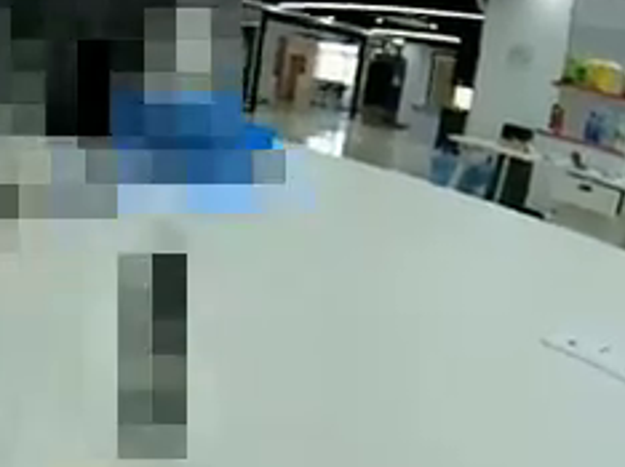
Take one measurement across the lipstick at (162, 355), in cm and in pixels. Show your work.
True size ~ 4.5 cm
Endpoints: (120, 355), (186, 356)
Size in the image = sqrt((186 - 120)**2 + (356 - 355)**2) = 66 px
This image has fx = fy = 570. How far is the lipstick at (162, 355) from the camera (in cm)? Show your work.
Distance = focal length * true size / size in the image = 570 * 4.5 / 66 = 38.9 cm
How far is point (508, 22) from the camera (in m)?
4.96
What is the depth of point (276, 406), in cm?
33.1
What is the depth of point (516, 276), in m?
0.68
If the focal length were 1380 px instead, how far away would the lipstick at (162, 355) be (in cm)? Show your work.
Distance = focal length * true size / size in the image = 1380 * 4.5 / 66 = 94.1 cm
